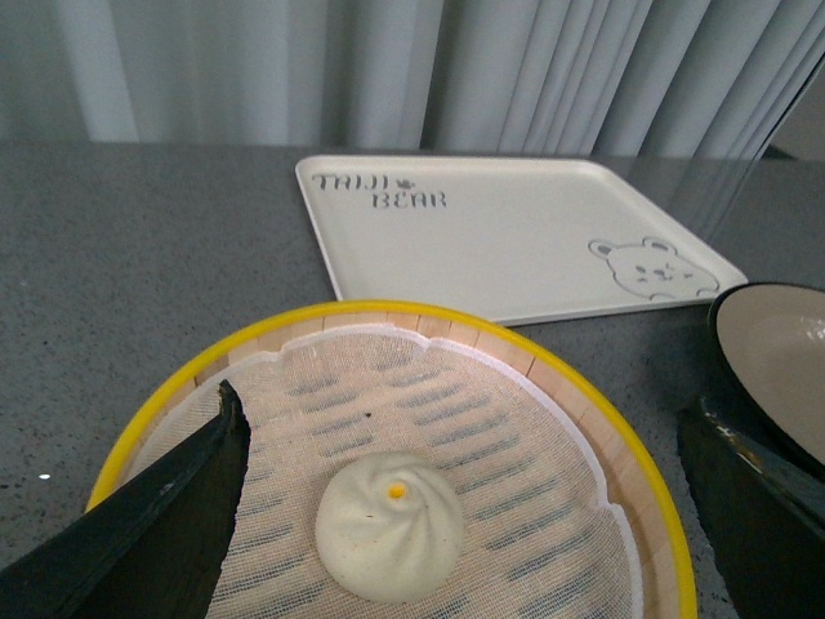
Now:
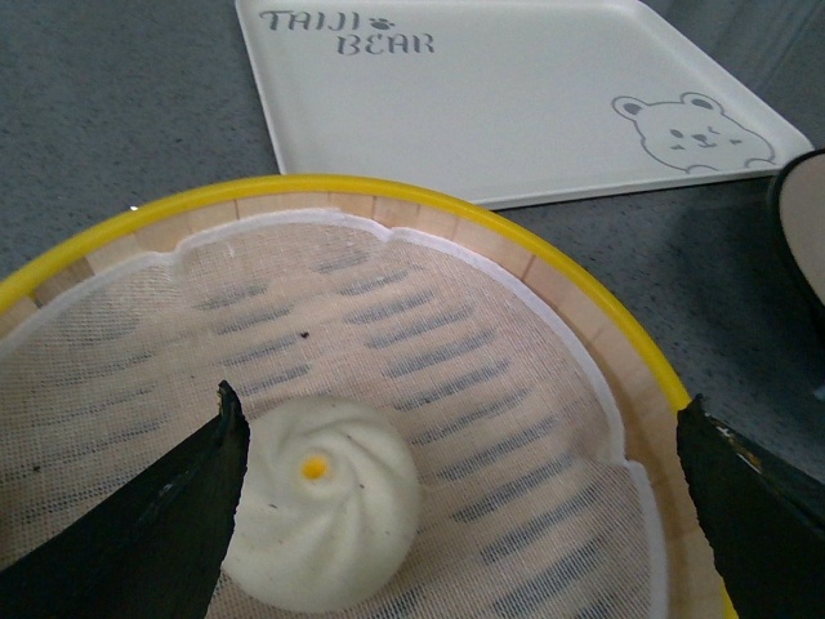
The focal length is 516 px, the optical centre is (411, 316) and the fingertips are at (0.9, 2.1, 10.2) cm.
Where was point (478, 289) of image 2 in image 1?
[494, 383]
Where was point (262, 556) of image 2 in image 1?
[362, 552]
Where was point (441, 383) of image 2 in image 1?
[470, 451]
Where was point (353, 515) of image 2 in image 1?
[423, 524]
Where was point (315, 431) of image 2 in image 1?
[394, 469]
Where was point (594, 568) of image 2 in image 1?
[591, 584]
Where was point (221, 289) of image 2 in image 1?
[306, 380]
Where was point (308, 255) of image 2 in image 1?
[368, 358]
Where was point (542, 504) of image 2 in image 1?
[549, 540]
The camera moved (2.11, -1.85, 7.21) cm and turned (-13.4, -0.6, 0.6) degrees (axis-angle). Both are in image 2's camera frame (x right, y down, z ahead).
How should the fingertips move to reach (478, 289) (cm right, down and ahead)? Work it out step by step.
Match in image 1: (494, 383)
Lens distortion: small
Corrected for the turn = (494, 383) rotated by (13.4, 0.6, -0.6) degrees = (499, 261)
Parallax in y = 261 - 289 = -28 px
Pixels from centre = 261 - 316 = -55 px
Depth = (focal length * move down - pixels from centre * move ahead) / parallax = (516 * (-1.85) - (-55) * 7.21) / (-28) = (-954.6 - (-396.55)) / (-28) = -558.05 / (-28) = 19.9 cm
Right of the camera = (x - centre x) * depth / focal length = (478 - 411) * 19.9 / 516 = 2.6 cm
Down from the camera = (y - centre y) * depth / focal length = (289 - 316) * 19.9 / 516 = -1.0 cm
Offset = (right, down, depth) - fingertips = (2.6, -1.0, 19.9) - (0.9, 2.1, 10.2) = (1.7, -3.1, 9.7) cm
Would the fingertips close on that exact spot? no
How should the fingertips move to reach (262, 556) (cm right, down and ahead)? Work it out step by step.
Match in image 1: (362, 552)
Lens distortion: small
Corrected for the turn = (362, 552) rotated by (13.4, 0.6, -0.6) degrees = (373, 418)
Parallax in y = 418 - 556 = -138 px
Pixels from centre = 418 - 316 = 102 px
Depth = (focal length * move down - pixels from centre * move ahead) / parallax = (516 * (-1.85) - 102 * 7.21) / (-138) = (-954.6 - 735.42) / (-138) = -1690.02 / (-138) = 12.2 cm
Right of the camera = (x - centre x) * depth / focal length = (262 - 411) * 12.2 / 516 = -3.5 cm
Down from the camera = (y - centre y) * depth / focal length = (556 - 316) * 12.2 / 516 = 5.7 cm
Offset = (right, down, depth) - fingertips = (-3.5, 5.7, 12.2) - (0.9, 2.1, 10.2) = (-4.4, 3.6, 2.0) cm
Would the fingertips close on that exact spot? no
